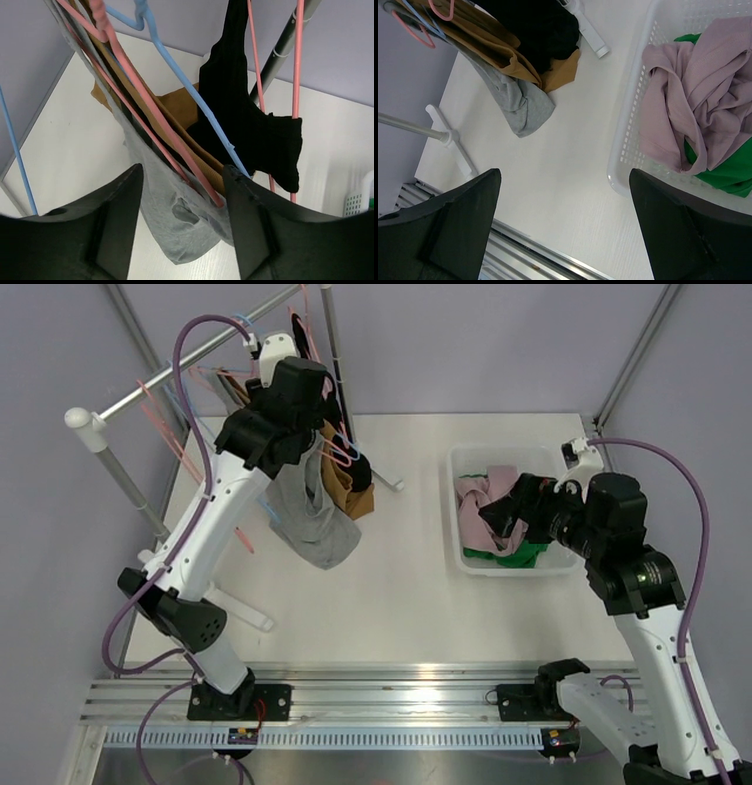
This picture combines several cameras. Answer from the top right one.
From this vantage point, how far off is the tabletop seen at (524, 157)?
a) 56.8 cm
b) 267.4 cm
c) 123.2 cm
a
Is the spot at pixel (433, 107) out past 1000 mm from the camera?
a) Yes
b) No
b
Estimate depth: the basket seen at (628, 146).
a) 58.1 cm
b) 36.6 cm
b
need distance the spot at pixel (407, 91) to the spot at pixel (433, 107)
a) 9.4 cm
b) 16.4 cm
a
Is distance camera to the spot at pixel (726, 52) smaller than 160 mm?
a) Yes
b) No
b
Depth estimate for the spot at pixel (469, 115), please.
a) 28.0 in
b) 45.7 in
a
